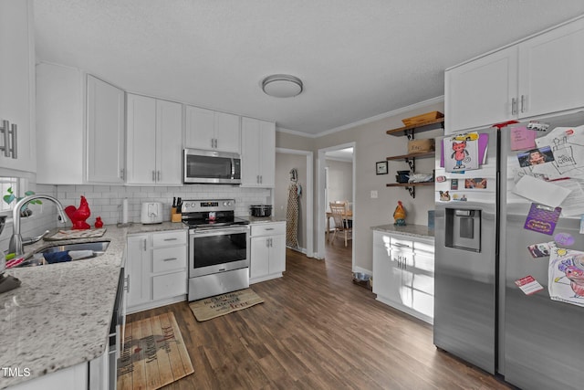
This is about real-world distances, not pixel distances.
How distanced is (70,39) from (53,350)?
7.26 ft

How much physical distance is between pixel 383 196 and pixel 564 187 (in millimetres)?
2060

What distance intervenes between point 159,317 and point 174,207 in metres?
1.31

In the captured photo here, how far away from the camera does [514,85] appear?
1.84 metres

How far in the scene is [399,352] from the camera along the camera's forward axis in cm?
198

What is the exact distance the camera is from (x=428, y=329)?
2316 millimetres

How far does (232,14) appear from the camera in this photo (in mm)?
1534

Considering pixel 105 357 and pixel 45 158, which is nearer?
pixel 105 357

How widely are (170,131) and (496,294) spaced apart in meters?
3.54

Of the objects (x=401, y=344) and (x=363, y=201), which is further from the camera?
(x=363, y=201)

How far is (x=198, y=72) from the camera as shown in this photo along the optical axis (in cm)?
229

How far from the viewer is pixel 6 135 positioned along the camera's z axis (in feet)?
2.77

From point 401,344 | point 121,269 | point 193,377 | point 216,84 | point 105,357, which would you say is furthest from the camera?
point 216,84

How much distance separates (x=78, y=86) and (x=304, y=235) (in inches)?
154

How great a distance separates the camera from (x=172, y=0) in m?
1.42

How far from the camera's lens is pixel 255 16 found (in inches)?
61.2

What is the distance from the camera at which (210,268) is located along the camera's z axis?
2.95 metres

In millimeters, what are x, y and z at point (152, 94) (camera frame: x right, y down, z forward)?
(-1626, -1173, 2842)

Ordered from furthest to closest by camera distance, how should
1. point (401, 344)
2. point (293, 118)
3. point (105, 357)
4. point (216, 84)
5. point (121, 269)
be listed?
point (293, 118) > point (216, 84) > point (401, 344) > point (121, 269) > point (105, 357)

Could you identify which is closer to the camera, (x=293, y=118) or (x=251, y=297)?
(x=251, y=297)

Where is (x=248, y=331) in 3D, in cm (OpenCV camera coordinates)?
(-40, 127, 227)

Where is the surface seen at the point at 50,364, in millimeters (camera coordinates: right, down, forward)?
(-571, 401, 575)

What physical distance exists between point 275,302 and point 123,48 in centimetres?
281
